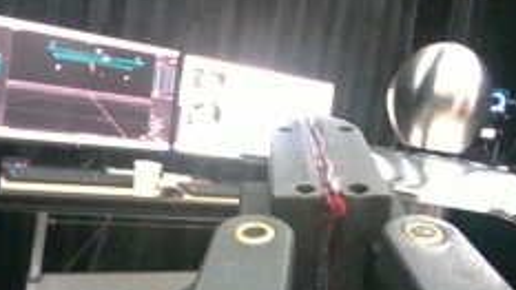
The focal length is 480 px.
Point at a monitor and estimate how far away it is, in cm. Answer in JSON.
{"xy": [80, 85], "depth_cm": 149.4}
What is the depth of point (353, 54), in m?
2.501
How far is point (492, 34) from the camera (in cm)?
148.5
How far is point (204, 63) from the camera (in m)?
1.674
